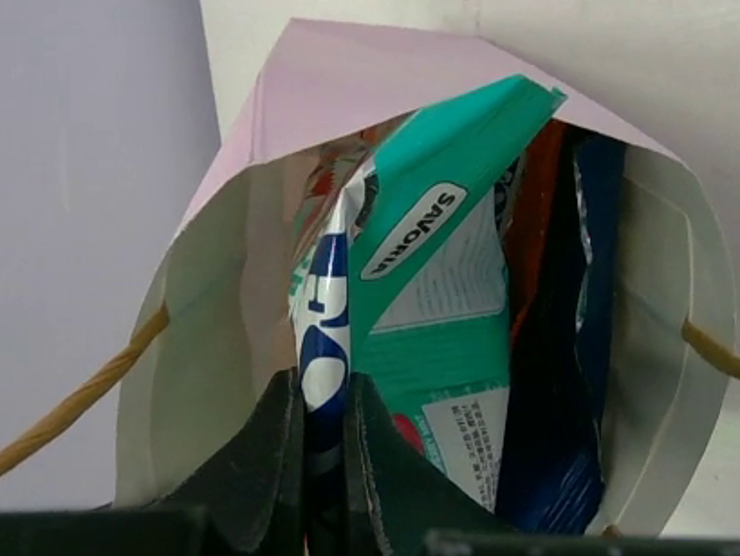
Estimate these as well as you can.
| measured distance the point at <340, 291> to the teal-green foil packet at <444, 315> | 4.7 cm. |
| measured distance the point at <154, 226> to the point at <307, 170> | 44.4 cm. |
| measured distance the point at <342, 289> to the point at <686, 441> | 14.8 cm. |
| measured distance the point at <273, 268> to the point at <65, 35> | 46.6 cm. |
